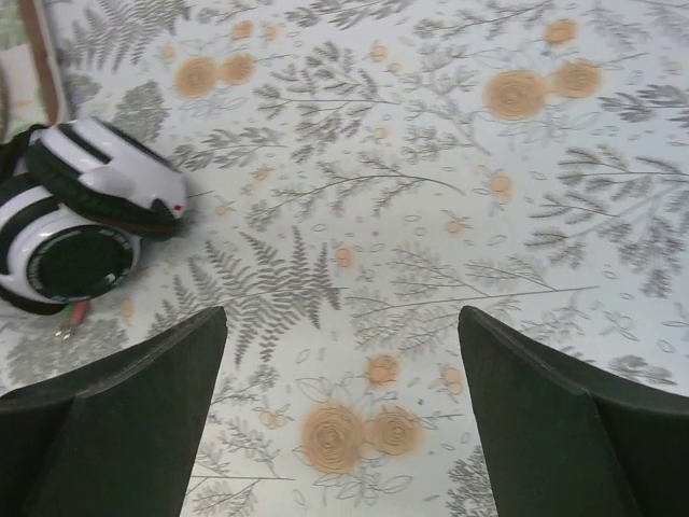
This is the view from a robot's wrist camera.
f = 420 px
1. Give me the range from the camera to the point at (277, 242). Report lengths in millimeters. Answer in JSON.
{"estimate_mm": 315}
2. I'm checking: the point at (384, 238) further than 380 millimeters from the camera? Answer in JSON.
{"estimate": false}
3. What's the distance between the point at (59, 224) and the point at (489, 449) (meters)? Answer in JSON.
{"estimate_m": 0.275}
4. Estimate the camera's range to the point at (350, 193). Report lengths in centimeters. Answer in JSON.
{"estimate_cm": 30.8}
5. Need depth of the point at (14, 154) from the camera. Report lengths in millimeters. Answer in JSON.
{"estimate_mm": 321}
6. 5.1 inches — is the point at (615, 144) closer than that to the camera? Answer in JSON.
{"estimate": false}
